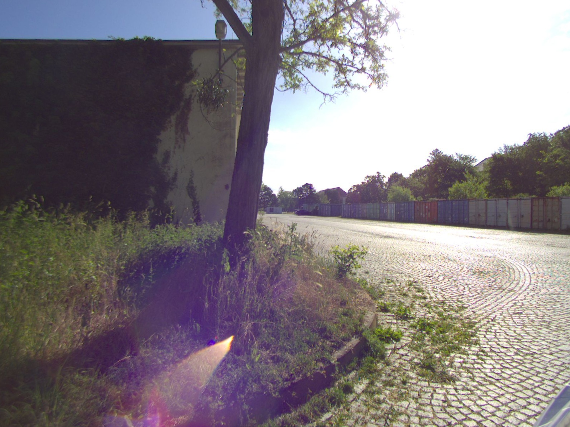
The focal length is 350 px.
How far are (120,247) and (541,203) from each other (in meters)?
31.5

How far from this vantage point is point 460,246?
15189 millimetres

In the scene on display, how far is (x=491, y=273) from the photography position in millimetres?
8349

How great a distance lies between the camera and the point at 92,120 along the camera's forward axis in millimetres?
8767

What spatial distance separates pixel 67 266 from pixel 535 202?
32.6 metres

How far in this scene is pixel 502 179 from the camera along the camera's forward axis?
5548 cm

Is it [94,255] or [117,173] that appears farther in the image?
[117,173]

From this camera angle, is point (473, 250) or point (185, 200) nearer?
point (185, 200)

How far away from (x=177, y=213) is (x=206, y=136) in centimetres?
211

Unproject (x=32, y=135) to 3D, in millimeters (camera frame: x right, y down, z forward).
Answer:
(-6156, -1836, 8731)

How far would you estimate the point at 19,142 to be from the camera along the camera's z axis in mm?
8445

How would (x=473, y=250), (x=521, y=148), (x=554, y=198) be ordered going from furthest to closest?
1. (x=521, y=148)
2. (x=554, y=198)
3. (x=473, y=250)

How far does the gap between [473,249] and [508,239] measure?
20.8ft

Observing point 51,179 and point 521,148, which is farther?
point 521,148

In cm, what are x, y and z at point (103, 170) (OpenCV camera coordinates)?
(-452, -104, 889)

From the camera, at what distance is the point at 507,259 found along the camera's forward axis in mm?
10877

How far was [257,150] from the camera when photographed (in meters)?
4.91

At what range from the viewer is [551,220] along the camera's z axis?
86.9ft

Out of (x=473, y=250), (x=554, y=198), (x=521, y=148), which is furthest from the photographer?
(x=521, y=148)

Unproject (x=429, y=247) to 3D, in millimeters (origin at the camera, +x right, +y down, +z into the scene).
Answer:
(5741, 1296, 13902)

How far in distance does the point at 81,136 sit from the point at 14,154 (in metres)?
1.48

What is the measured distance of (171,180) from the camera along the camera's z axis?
9322mm

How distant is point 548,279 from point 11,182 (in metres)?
12.3
